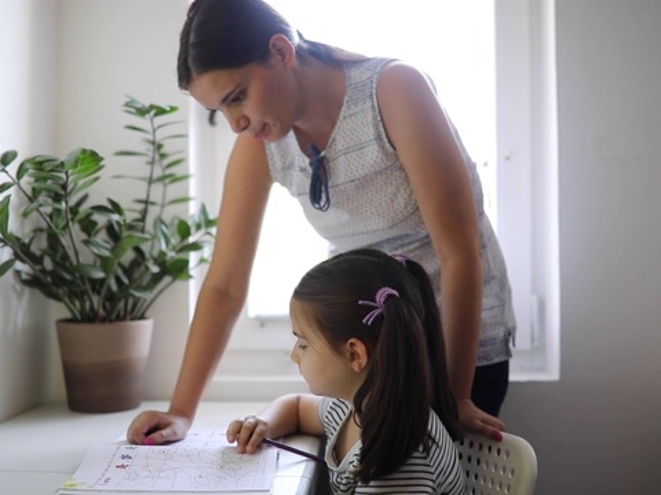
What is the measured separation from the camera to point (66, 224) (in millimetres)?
1474

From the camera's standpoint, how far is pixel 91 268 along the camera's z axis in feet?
4.75

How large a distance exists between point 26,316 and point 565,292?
1.09m

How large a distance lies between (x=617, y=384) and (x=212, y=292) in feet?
2.84

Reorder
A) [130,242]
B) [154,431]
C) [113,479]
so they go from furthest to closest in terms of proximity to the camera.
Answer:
[130,242], [154,431], [113,479]

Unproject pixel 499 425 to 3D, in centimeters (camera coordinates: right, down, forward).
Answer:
(23, 24, 110)

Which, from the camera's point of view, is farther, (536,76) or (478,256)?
(536,76)

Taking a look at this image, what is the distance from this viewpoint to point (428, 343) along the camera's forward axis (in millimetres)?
1079

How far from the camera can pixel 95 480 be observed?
1.03m

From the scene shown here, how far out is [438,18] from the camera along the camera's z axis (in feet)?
5.99

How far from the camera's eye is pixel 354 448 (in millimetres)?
1038

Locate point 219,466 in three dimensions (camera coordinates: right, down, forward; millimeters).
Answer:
(-151, 299, 1095)

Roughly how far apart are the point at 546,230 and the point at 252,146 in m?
0.76

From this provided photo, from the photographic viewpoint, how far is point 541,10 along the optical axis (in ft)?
5.83

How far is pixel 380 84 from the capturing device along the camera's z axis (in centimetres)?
115

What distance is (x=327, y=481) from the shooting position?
4.88 ft

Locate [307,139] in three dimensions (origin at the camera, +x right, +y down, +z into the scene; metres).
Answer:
(-0.04, -0.17, 1.24)

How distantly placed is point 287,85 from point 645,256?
906 mm

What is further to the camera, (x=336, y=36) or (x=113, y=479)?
(x=336, y=36)

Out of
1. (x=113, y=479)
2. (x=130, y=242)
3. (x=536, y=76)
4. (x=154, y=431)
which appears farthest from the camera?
(x=536, y=76)

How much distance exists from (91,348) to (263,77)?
0.68 meters

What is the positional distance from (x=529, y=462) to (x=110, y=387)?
845 millimetres

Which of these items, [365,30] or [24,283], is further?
[365,30]
